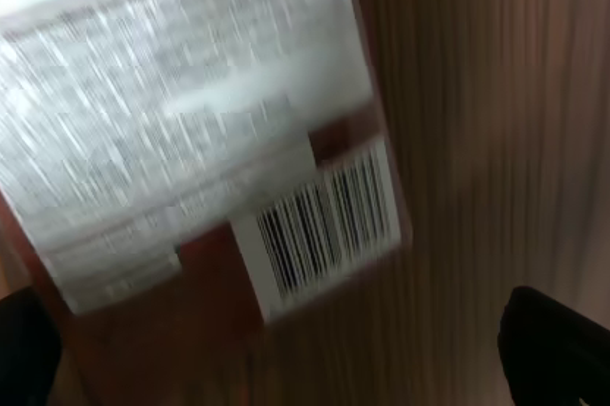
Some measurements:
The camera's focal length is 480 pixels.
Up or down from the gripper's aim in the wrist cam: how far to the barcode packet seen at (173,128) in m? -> 0.039 m up
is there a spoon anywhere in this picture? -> no, there's no spoon in view.
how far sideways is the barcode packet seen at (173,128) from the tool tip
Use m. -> 0.016 m left
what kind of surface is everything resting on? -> a brown wood-grain surface
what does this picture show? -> a blurry close-up of a dark red package with a white printed panel and a barcode, with dark gripper tips at the lower edges.
